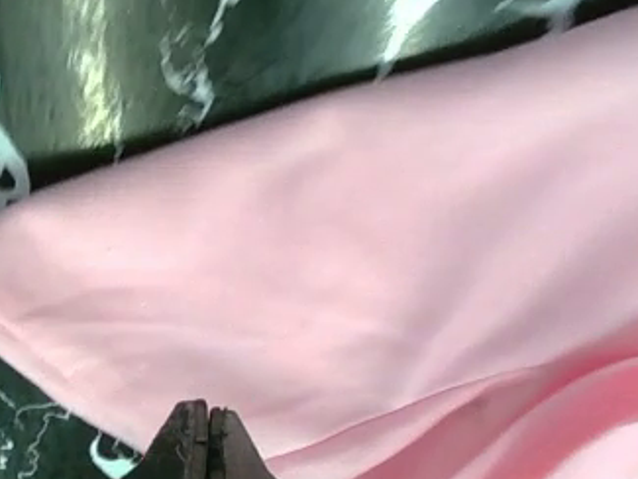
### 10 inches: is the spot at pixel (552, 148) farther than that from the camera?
no

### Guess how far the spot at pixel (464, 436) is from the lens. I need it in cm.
22.8 centimeters

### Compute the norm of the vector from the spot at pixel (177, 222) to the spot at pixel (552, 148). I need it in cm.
8.9 centimeters

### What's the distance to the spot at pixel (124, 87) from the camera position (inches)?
6.9 inches

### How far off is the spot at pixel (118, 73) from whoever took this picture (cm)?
17.3 centimeters

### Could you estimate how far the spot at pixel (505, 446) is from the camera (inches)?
8.8 inches

